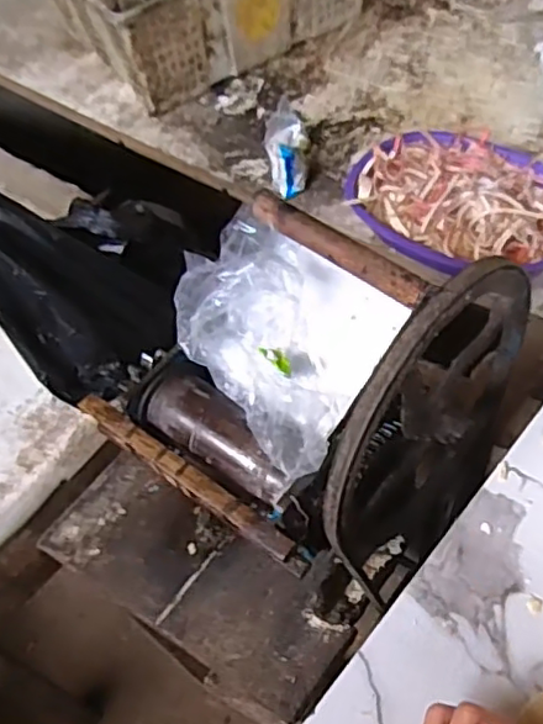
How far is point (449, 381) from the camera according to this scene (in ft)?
1.803

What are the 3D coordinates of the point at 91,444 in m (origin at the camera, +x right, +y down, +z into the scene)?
(-0.221, 0.114, 0.930)

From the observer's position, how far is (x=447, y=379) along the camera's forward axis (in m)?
0.548

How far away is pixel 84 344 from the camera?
2.982 feet

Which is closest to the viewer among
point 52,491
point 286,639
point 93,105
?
point 286,639

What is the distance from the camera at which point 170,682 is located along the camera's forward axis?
4.062 feet

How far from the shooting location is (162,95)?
1.217 metres

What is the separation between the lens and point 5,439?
0.916 m

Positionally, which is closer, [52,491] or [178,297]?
[178,297]

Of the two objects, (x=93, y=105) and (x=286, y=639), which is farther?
(x=93, y=105)

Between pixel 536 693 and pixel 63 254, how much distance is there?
0.702 m

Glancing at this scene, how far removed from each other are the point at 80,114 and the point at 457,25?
2.087 ft

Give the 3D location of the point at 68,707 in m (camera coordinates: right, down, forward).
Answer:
(-0.371, 0.644, 1.273)

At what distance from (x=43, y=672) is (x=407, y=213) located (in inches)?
40.02

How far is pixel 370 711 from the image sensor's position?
0.423m

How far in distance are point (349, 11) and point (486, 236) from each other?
0.643m

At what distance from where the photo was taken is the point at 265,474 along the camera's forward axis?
545 millimetres

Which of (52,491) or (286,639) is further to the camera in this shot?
(52,491)

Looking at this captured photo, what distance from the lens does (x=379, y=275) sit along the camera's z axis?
0.535 m

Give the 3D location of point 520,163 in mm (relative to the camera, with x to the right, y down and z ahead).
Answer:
(329, -249, 953)

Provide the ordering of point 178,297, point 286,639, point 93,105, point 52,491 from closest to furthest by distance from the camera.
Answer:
point 178,297 → point 286,639 → point 52,491 → point 93,105

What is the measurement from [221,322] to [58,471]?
1.387ft

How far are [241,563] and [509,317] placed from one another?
0.384 metres
